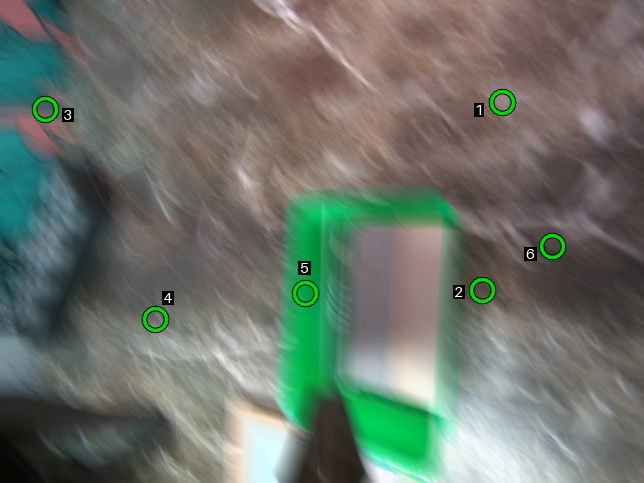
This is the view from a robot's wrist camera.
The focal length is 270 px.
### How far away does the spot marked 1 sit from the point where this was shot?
16.0 centimetres from the camera.

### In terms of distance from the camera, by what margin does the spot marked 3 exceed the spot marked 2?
About 35.6 centimetres further away.

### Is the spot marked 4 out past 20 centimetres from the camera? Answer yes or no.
Yes

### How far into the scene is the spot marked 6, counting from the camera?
Roughly 14.3 centimetres from the viewpoint.

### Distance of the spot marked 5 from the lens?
The spot marked 5 sits about 17.8 centimetres away.

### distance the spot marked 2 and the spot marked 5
Around 10.7 centimetres.

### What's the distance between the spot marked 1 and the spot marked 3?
It comes to 72.7 centimetres.

